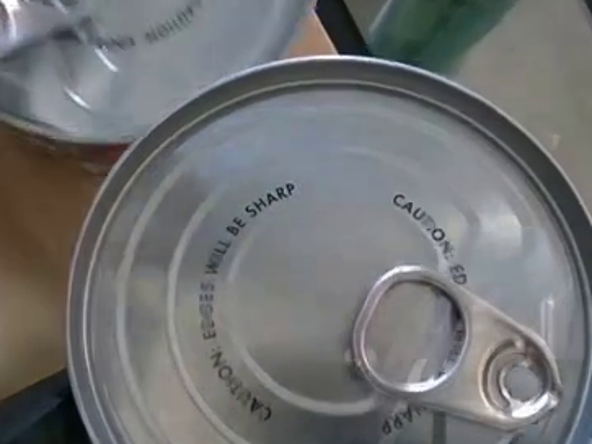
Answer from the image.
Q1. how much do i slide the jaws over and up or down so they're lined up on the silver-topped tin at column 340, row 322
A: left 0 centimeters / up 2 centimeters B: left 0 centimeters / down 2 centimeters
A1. A

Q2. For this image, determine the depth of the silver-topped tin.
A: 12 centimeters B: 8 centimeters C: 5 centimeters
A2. B

